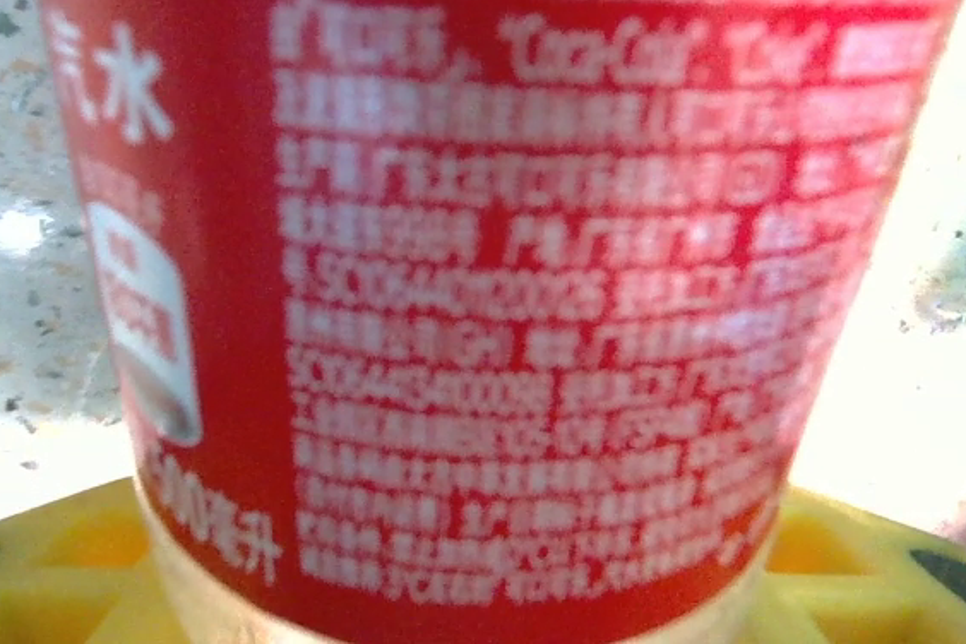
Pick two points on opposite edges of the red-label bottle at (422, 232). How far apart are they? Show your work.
Physical size ≈ 5.9 cm
Edges: (91, 232), (876, 232)
Size in the image = 876 − 91 = 785 px
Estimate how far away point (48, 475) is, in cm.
10.1
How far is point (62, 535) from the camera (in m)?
0.07
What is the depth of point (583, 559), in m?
0.05
